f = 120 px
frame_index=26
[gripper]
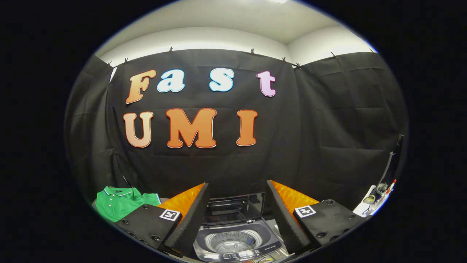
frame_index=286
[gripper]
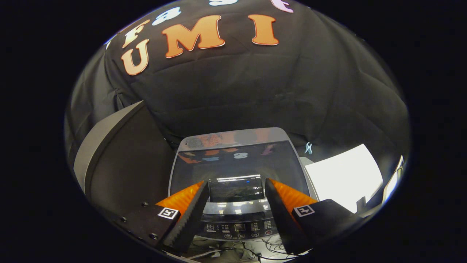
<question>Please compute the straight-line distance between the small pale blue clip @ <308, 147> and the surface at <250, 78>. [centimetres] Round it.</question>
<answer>It comes to 103 cm.</answer>
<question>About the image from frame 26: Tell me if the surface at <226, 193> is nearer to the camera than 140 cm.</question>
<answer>Yes</answer>
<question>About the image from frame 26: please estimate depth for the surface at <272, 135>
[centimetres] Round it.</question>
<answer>101 cm or so.</answer>
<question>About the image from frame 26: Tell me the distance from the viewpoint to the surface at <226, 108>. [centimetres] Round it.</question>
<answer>The depth is 88 cm.</answer>
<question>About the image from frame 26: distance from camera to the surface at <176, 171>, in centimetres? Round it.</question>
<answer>I'd say 80 cm.</answer>
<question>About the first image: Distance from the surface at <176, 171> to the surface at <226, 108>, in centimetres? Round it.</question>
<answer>About 69 cm apart.</answer>
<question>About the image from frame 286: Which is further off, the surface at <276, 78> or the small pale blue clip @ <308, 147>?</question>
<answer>It's the small pale blue clip @ <308, 147>.</answer>
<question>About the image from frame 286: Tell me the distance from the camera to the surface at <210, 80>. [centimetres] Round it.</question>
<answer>Somewhere near 68 cm.</answer>
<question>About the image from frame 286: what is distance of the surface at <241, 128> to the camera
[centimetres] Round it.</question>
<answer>Looks like 97 cm.</answer>
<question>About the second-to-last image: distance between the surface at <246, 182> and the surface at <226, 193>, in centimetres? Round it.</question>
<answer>Best guess: 22 cm.</answer>
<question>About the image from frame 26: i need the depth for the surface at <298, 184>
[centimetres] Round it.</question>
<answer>The surface at <298, 184> sits about 105 cm away.</answer>
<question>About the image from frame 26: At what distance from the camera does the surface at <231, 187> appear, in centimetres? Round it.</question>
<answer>The depth is 93 cm.</answer>
